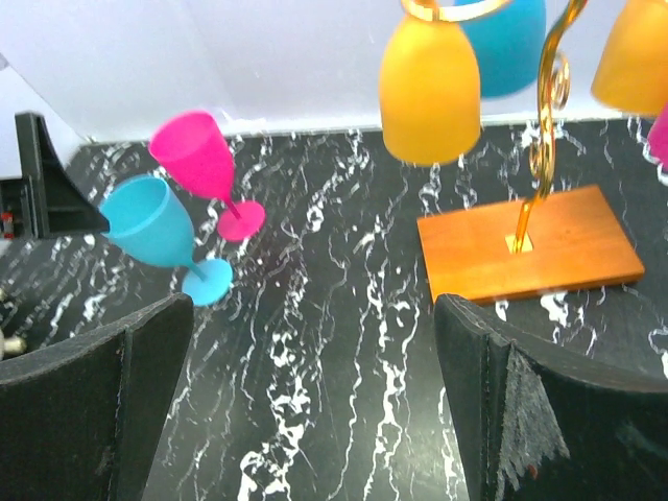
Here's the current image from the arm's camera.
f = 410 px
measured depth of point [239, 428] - 44 centimetres.
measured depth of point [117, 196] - 45 centimetres.
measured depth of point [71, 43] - 67 centimetres.
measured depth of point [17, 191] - 33 centimetres.
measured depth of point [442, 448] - 38 centimetres.
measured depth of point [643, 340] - 39 centimetres.
